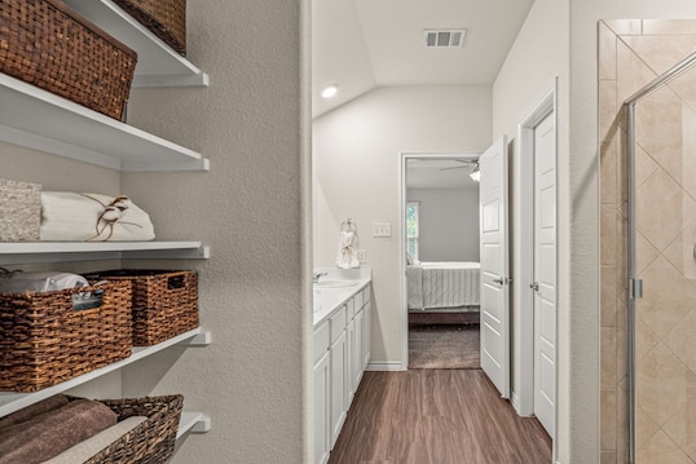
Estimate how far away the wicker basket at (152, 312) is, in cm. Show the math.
Edge pixels: (85, 276), (198, 276)
True size ≈ 30.8 cm
Size in the image = 198 − 85 = 113 px
Focal length ≈ 470 px
Depth = focal length × true size / size in the image = 470 × 30.8 / 113 = 128.1 cm
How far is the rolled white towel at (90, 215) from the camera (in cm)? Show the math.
Edge pixels: (41, 217), (150, 218)
True size ≈ 24.8 cm
Size in the image = √((150 − 41)² + (218 − 217)²) = 109 px
Depth = focal length × true size / size in the image = 470 × 24.8 / 109 = 106.9 cm
